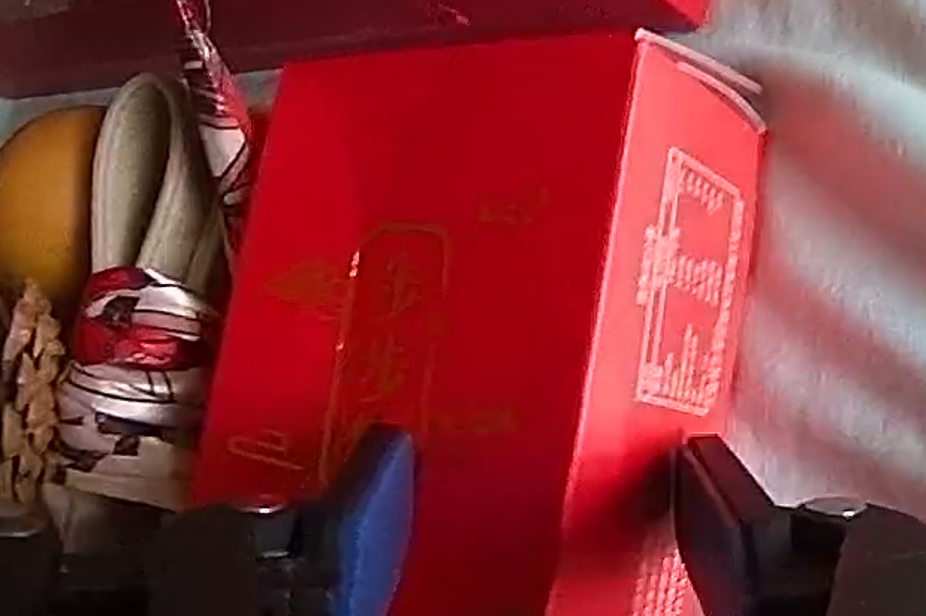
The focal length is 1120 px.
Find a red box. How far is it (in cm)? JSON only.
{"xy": [492, 254], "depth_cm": 13.7}
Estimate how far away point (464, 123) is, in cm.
14.4
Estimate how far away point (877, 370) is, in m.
0.156
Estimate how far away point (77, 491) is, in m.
0.204
